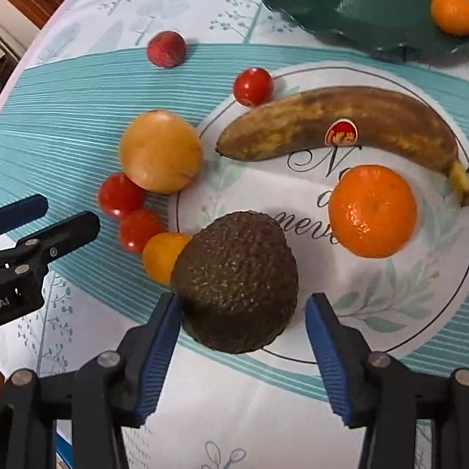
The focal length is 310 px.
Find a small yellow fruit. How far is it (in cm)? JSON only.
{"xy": [161, 251], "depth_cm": 16.6}
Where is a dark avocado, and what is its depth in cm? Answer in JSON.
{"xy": [234, 276], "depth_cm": 11.9}
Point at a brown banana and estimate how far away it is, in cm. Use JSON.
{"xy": [387, 120], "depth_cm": 14.3}
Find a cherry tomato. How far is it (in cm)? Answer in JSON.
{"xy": [254, 86], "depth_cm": 18.5}
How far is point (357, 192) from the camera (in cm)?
13.6
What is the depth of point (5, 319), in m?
0.097
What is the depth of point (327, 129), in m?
0.157
